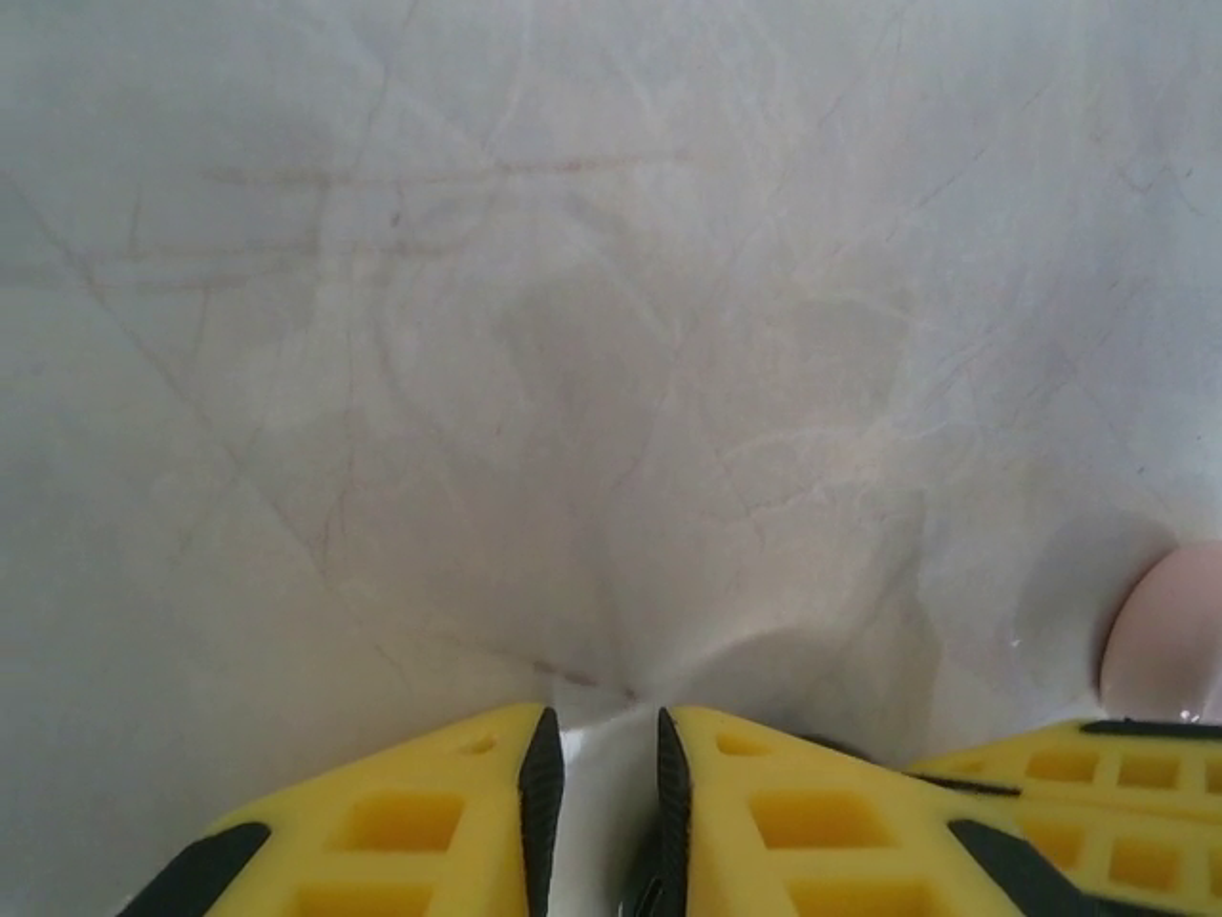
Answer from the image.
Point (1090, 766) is 2.2 cm above the table.
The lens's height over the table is 7.2 cm.
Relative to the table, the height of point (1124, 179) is 0.0 cm.
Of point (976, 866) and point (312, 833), point (976, 866) is higher.
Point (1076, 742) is 1.8 cm above the table.
